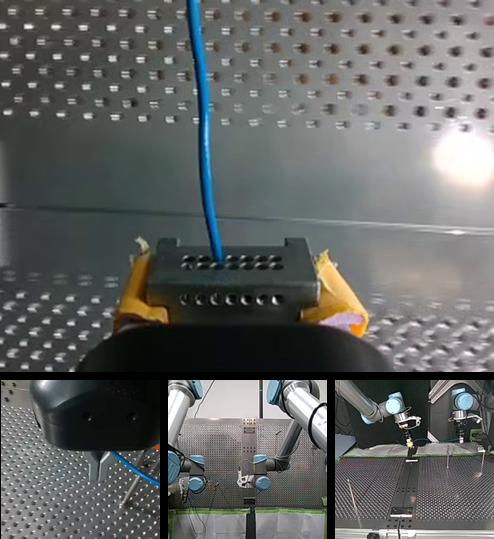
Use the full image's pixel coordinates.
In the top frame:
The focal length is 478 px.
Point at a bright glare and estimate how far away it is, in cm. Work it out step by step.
Pixel: (466, 158)
Opposite edges: (457, 186), (475, 131)
Apparent size = √((475 − 457)² + (186 − 131)²) = 58 px
Physical size ≈ 3.8 cm
Depth = focal length × physical size / apparent size = 478 × 3.8 / 58 = 31.3 cm
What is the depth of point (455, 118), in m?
0.325
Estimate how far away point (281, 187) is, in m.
0.344
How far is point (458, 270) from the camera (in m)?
0.343
